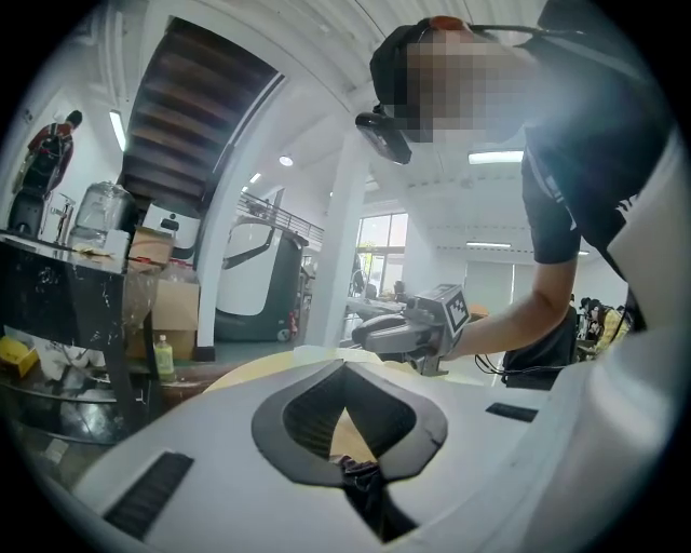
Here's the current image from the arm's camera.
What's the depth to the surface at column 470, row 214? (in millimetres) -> 2856 millimetres
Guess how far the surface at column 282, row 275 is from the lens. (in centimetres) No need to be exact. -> 135 centimetres
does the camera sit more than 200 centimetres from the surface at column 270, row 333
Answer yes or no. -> no
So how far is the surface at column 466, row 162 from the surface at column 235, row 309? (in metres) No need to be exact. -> 3.13 metres
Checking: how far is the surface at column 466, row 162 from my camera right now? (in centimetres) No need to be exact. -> 166 centimetres
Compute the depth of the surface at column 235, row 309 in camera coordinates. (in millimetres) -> 1077 millimetres
